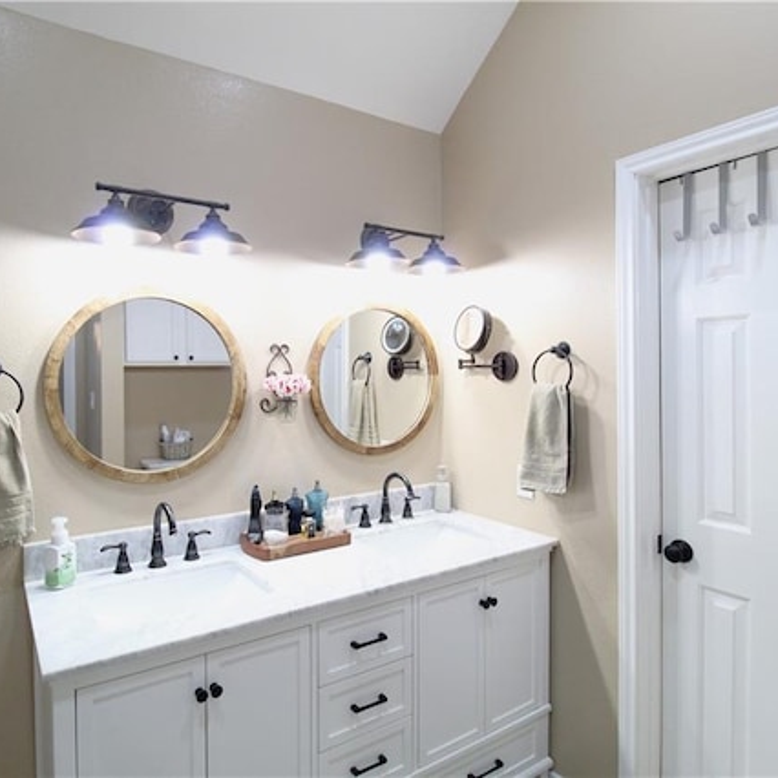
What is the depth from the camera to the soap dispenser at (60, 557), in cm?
168.9
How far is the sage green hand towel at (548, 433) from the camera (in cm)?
202.1
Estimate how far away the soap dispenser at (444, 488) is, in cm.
249.7
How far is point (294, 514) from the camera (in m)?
2.09
